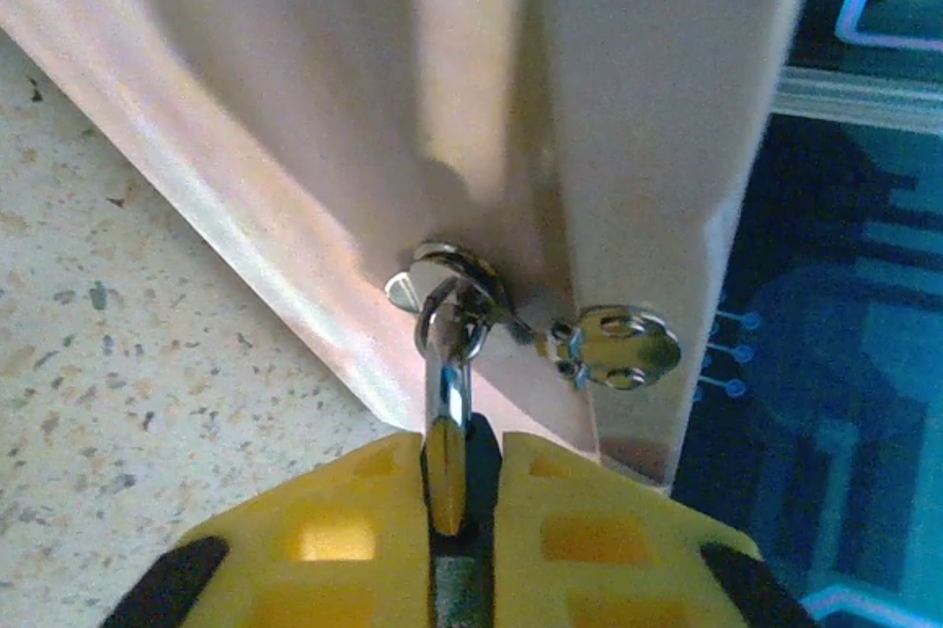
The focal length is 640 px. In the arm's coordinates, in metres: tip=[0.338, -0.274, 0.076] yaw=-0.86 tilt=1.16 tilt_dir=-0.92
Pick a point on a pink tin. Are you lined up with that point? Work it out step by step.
Pink tin: at (258, 93)
Where the gripper would land, going straight down: (145, 354)
Error right in the image: about 0.005 m
Error up in the image: about 0.051 m
Image right, in the arm's axes = (cos(yaw), sin(yaw)) = (cos(-0.86), sin(-0.86)) = (0.652, -0.758)
Image up, in the arm's axes = (-sin(yaw), cos(yaw)) = (0.758, 0.652)
Move = error right * image right + error up * image up = 0.005 * (0.652, -0.758) + 0.051 * (0.758, 0.652) = (0.042, 0.029) m
New position = tip + move = (0.338, -0.274) + (0.042, 0.029) = (0.380, -0.245) m
Length of the move = sqrt(0.042^2 + 0.029^2) = 0.051 m
Lined up (within 0.02 m)? 0.051 >= 0.02, so no
